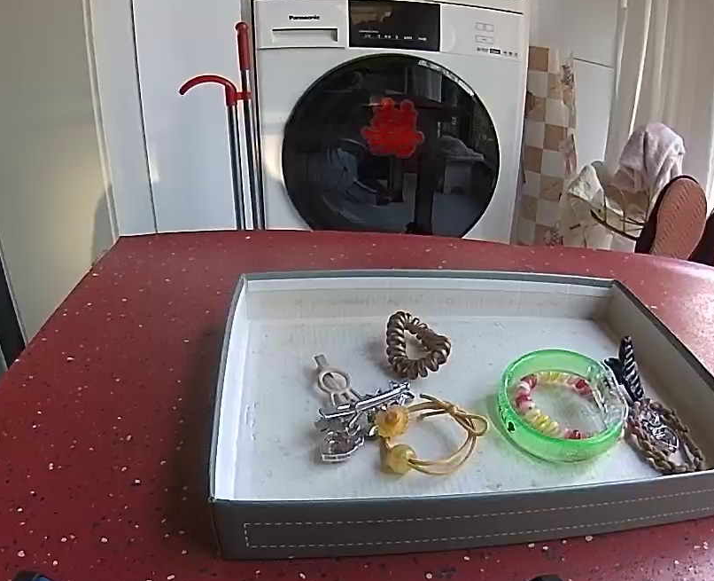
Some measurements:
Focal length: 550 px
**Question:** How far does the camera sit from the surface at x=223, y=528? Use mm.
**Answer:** 191 mm

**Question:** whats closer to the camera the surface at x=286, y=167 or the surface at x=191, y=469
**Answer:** the surface at x=191, y=469

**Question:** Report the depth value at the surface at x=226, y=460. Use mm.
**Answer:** 230 mm

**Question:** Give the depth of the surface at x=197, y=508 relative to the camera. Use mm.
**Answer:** 227 mm

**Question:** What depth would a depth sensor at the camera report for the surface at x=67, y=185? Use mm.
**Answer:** 902 mm

